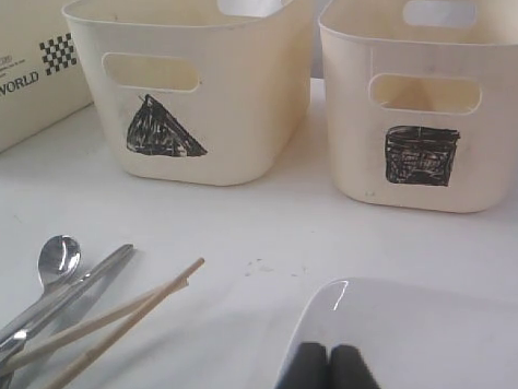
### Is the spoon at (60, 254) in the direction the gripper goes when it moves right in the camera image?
no

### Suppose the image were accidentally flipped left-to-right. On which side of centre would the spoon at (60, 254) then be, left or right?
right

